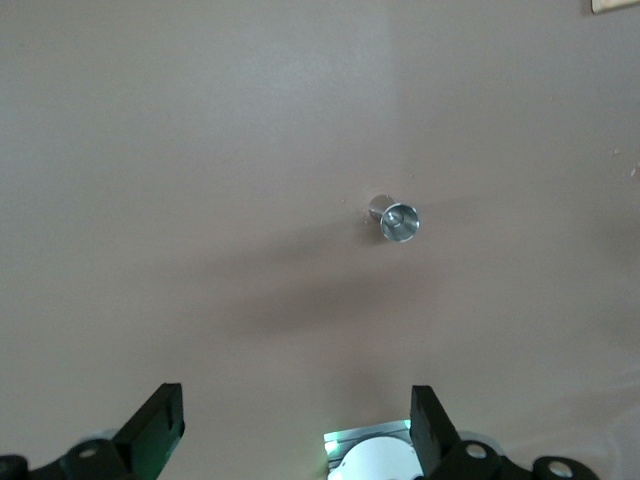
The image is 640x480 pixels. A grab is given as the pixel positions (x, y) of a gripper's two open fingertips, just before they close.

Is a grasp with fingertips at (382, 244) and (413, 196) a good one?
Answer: Yes

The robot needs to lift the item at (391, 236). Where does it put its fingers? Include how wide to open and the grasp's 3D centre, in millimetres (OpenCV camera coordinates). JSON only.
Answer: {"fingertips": [[379, 239], [414, 199]], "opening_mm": 70, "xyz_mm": [98, -33, 519]}

